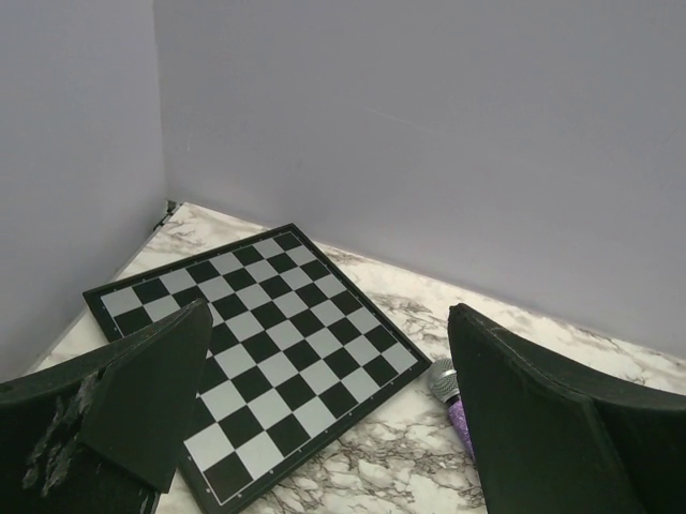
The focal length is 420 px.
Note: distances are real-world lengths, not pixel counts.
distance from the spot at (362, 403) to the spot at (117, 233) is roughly 0.414 m
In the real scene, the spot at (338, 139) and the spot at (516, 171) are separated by 0.251 m, point to point.
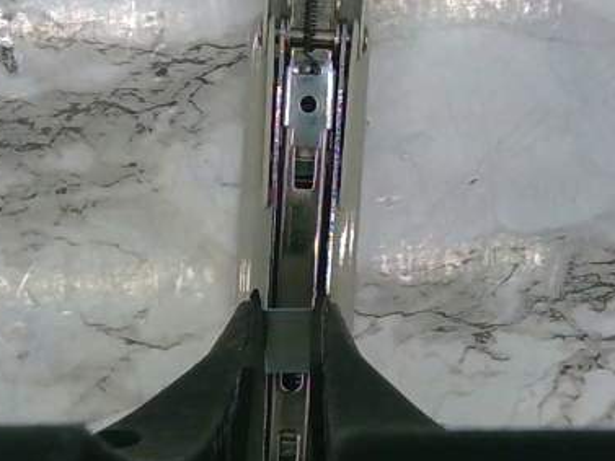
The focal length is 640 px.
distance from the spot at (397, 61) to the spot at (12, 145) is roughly 0.110 m
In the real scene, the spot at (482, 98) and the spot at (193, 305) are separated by 0.103 m, point to point.
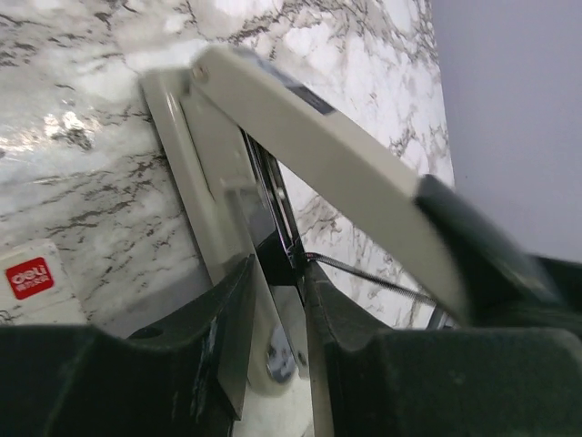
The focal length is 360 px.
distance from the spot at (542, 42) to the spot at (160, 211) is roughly 0.539 m
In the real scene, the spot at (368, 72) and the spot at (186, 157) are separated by 0.216 m, point to point.
